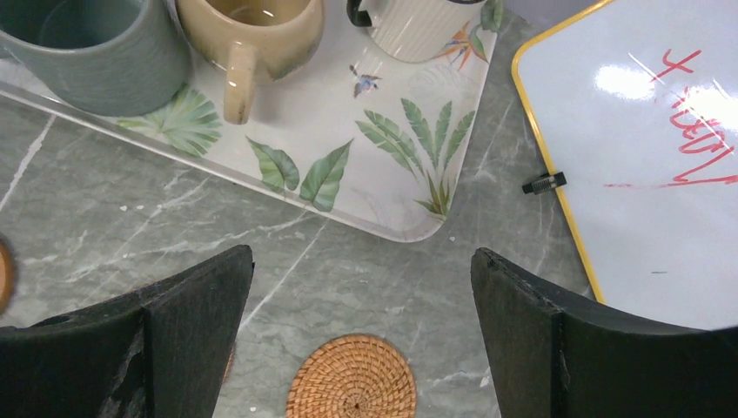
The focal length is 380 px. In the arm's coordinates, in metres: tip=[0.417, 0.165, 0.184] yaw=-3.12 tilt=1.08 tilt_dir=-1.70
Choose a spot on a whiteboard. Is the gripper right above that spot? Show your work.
Whiteboard: at (626, 74)
Spot straight below the gripper: (313, 268)
Gap right in the image ~ 0.259 m
Gap up in the image ~ 0.166 m
Image right, in the arm's axes = (cos(yaw), sin(yaw)) = (cos(-3.12), sin(-3.12)) = (-1.000, -0.022)
Image up, in the arm's axes = (-sin(yaw), cos(yaw)) = (0.022, -1.000)
Move = gap right * image right + gap up * image up = 0.259 * (-1.000, -0.022) + 0.166 * (0.022, -1.000) = (-0.255, -0.172) m
New position = tip + move = (0.417, 0.165) + (-0.255, -0.172) = (0.162, -0.007) m
Distance to move = sqrt((-0.255)**2 + (-0.172)**2) = 0.308 m
Lined up (within 0.02 m)? 0.308 >= 0.02, so no
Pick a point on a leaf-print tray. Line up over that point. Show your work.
Leaf-print tray: at (349, 144)
Spot straight below the gripper: (313, 268)
Gap right in the image ~ 0.027 m
Gap up in the image ~ 0.108 m
Image right, in the arm's axes = (cos(yaw), sin(yaw)) = (cos(-3.12), sin(-3.12)) = (-1.000, -0.022)
Image up, in the arm's axes = (-sin(yaw), cos(yaw)) = (0.022, -1.000)
Move = gap right * image right + gap up * image up = 0.027 * (-1.000, -0.022) + 0.108 * (0.022, -1.000) = (-0.025, -0.109) m
New position = tip + move = (0.417, 0.165) + (-0.025, -0.109) = (0.392, 0.056) m
Distance to move = sqrt((-0.025)**2 + (-0.109)**2) = 0.112 m
Lined up before moving (within 0.02 m)? 0.112 >= 0.02, so no
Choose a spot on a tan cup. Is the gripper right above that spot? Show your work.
Tan cup: at (257, 37)
Spot straight below the gripper: (313, 268)
Gap right in the image ~ -0.050 m
Gap up in the image ~ 0.139 m
Image right, in the arm's axes = (cos(yaw), sin(yaw)) = (cos(-3.12), sin(-3.12)) = (-1.000, -0.022)
Image up, in the arm's axes = (-sin(yaw), cos(yaw)) = (0.022, -1.000)
Move = gap right * image right + gap up * image up = -0.050 * (-1.000, -0.022) + 0.139 * (0.022, -1.000) = (0.053, -0.138) m
New position = tip + move = (0.417, 0.165) + (0.053, -0.138) = (0.470, 0.027) m
Distance to move = sqrt(0.053**2 + (-0.138)**2) = 0.148 m
Lined up (within 0.02 m)? 0.148 >= 0.02, so no
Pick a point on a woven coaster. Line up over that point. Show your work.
Woven coaster: at (354, 382)
Spot straight below the gripper: (313, 268)
Gap right in the image ~ 0.036 m
Gap up in the image ~ -0.092 m
Image right, in the arm's axes = (cos(yaw), sin(yaw)) = (cos(-3.12), sin(-3.12)) = (-1.000, -0.022)
Image up, in the arm's axes = (-sin(yaw), cos(yaw)) = (0.022, -1.000)
Move = gap right * image right + gap up * image up = 0.036 * (-1.000, -0.022) + (-0.092) * (0.022, -1.000) = (-0.038, 0.091) m
New position = tip + move = (0.417, 0.165) + (-0.038, 0.091) = (0.379, 0.256) m
Distance to move = sqrt((-0.038)**2 + 0.091**2) = 0.099 m
Lined up before moving (within 0.02 m)? 0.099 >= 0.02, so no
